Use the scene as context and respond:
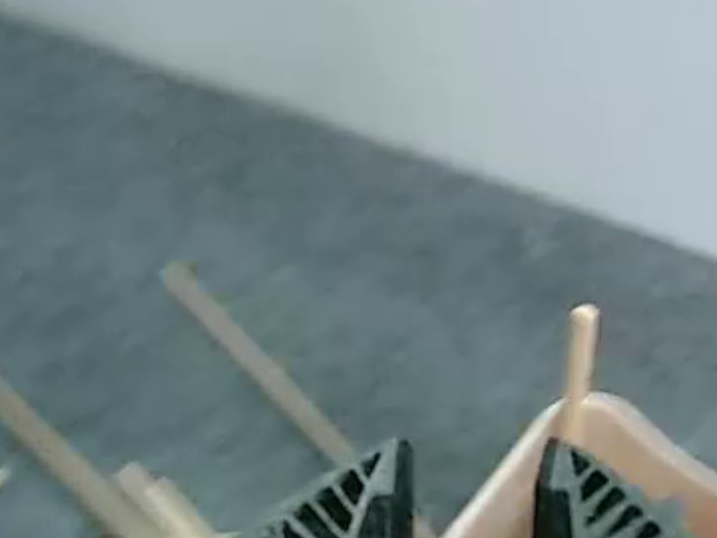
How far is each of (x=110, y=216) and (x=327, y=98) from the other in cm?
15.4

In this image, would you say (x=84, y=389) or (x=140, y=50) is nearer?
(x=84, y=389)

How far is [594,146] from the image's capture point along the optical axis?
50.3cm

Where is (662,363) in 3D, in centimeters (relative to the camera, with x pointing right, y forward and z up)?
(15.5, 45.2, -4.8)

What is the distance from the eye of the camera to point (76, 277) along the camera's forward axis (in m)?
0.450

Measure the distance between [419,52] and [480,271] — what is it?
0.131m

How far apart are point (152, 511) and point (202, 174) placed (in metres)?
0.197

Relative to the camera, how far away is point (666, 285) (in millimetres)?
487

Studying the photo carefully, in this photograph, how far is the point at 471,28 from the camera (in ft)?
1.599

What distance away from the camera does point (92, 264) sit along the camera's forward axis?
0.456 metres

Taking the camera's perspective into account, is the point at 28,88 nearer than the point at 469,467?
No

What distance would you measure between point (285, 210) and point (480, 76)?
132mm

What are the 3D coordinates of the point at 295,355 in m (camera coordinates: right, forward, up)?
(-0.029, 0.430, -0.041)

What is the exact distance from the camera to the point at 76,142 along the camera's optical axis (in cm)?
51.2

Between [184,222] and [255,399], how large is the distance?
0.378 feet

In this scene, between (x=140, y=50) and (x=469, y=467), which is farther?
(x=140, y=50)

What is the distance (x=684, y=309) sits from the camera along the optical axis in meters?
0.477

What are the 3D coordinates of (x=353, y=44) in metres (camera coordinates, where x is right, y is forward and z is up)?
(-0.003, 0.524, 0.128)

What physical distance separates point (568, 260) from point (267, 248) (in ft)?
0.532

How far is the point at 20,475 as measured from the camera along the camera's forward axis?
0.381m

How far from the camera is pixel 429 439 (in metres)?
0.404
